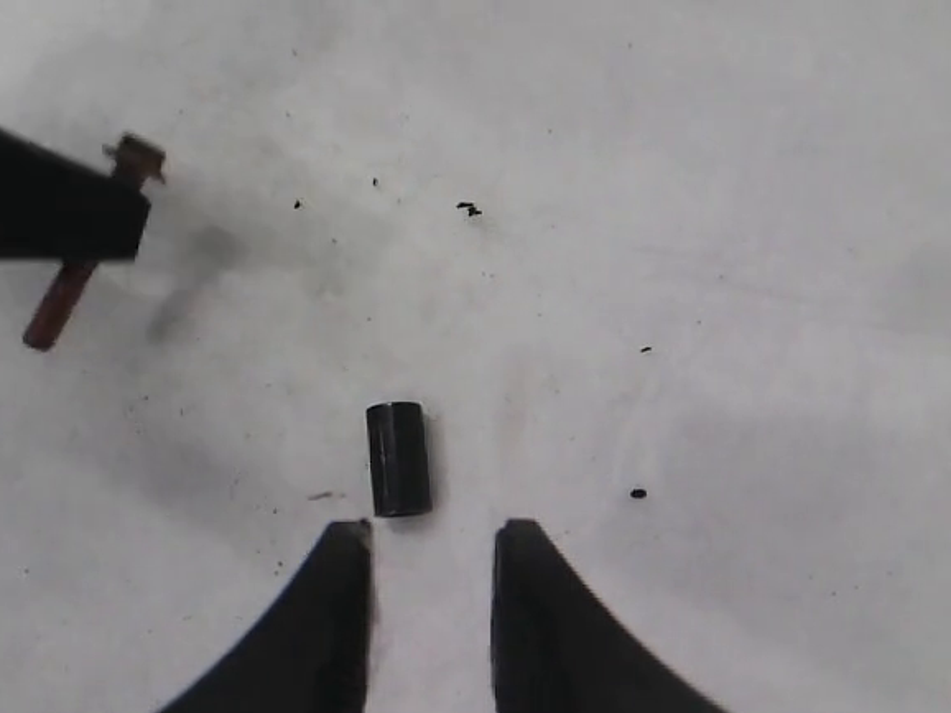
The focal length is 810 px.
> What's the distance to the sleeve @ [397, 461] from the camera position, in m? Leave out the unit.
0.25
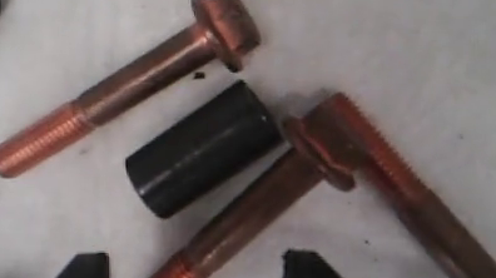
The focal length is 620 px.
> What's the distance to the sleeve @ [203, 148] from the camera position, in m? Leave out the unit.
0.14
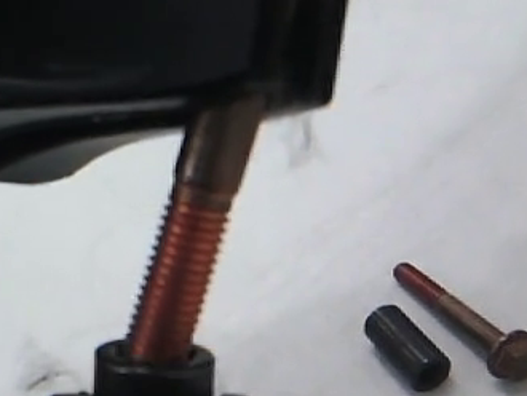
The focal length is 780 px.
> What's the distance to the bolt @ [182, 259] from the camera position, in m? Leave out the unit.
0.10
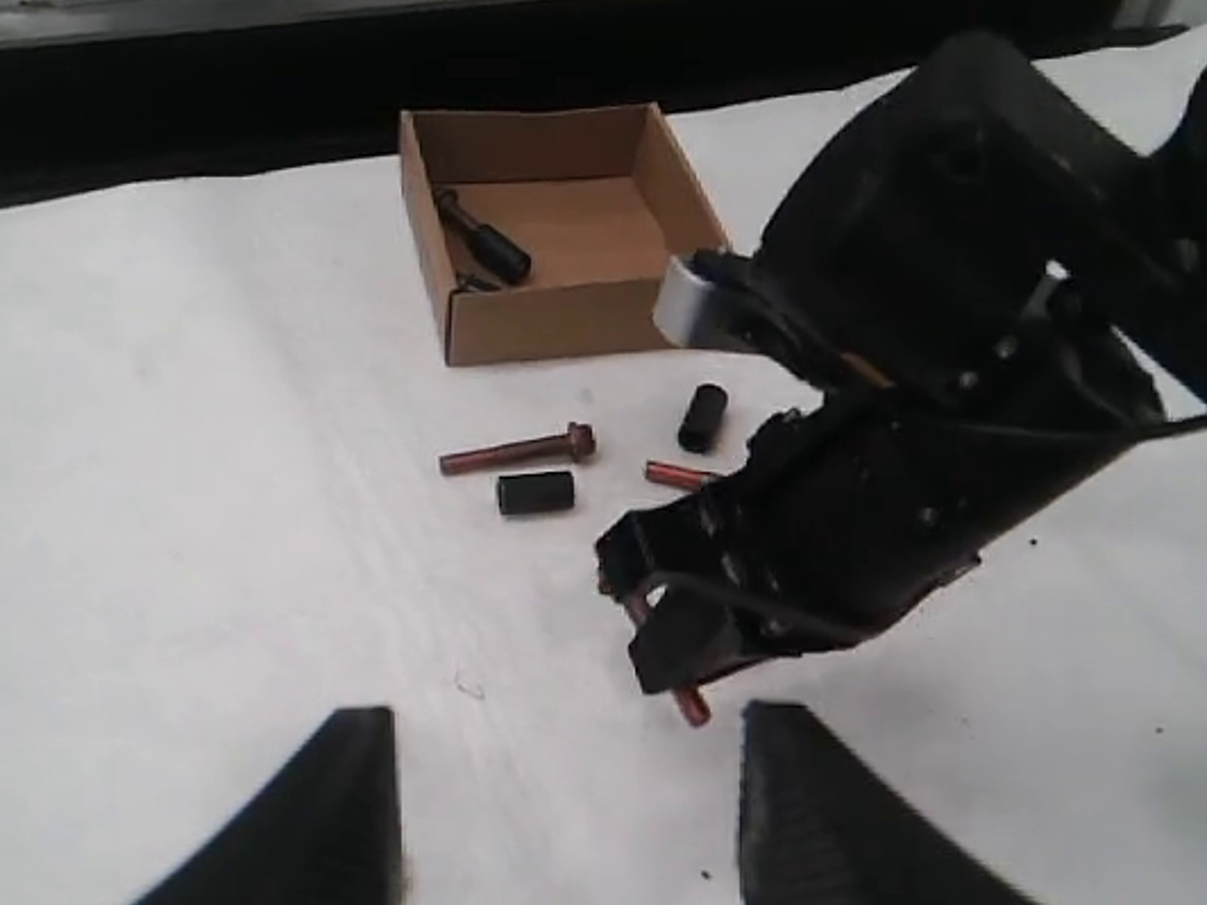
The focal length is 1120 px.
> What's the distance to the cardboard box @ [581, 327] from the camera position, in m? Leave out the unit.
0.56
